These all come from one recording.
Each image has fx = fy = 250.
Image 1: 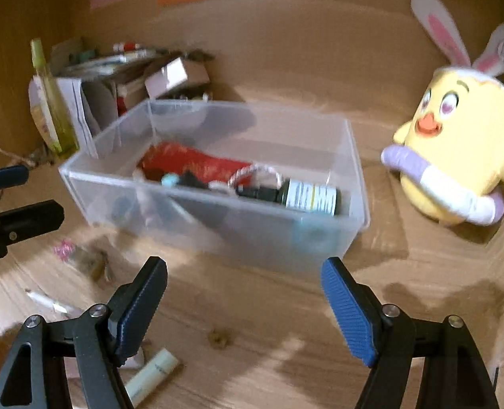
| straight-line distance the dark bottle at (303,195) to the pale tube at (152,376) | 0.181m |
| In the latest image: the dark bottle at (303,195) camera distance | 0.205m |
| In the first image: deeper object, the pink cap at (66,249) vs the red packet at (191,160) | the red packet |
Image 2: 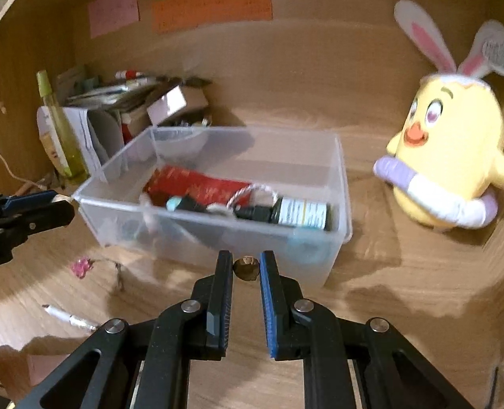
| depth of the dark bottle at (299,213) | 0.222m |
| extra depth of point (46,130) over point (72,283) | 0.102m |
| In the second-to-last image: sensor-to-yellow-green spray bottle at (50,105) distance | 0.263m |
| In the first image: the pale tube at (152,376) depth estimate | 0.121m |
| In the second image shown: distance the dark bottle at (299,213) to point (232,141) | 0.137m |
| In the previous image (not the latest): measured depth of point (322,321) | 0.167m |
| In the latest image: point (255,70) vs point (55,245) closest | point (55,245) |
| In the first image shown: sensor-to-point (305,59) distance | 0.294m |
